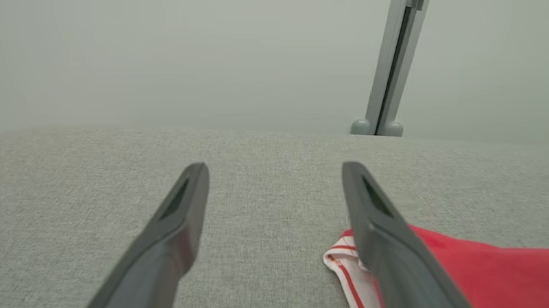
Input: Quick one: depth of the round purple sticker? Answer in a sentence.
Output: I can't spot any round purple sticker.
Input: Where in the image do you see a grey post, and how far from the camera (in millimeters)?
Output: (406, 10), 625 millimetres
